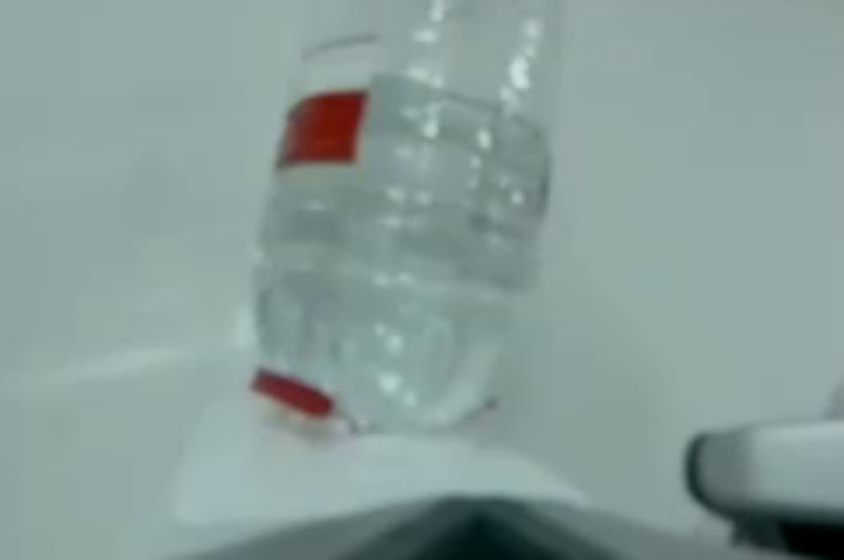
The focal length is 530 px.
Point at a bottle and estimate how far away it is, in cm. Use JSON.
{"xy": [411, 166], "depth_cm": 38.4}
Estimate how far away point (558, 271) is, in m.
0.766
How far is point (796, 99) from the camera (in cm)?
109.3
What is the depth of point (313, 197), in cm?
38.2
